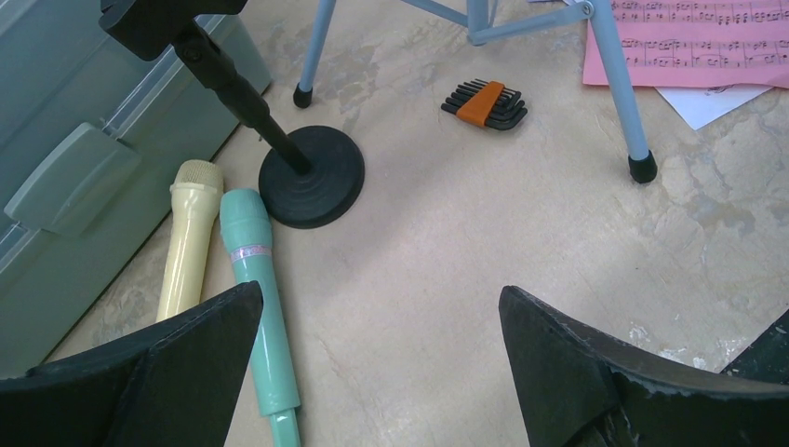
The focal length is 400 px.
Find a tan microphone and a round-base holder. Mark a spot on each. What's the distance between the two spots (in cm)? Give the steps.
Tan microphone: pixel (195, 190), depth ≈ 38.2 cm
Round-base holder: pixel (308, 199), depth ≈ 38.3 cm
Offset across the image ≈ 10.9 cm
Depth offset = 38.3 - 38.2 = 0.1 cm
Straight-line distance = sqrt(offset across the image^2 + depth offset^2) = sqrt(10.9^2 + 0.1^2) = 10.9 cm
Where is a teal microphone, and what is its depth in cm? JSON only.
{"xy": [245, 223], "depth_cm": 36.3}
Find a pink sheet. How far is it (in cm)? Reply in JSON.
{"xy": [700, 44], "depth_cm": 36.3}
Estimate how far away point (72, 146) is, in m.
0.302
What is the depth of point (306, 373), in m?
0.345
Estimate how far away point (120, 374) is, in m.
0.072
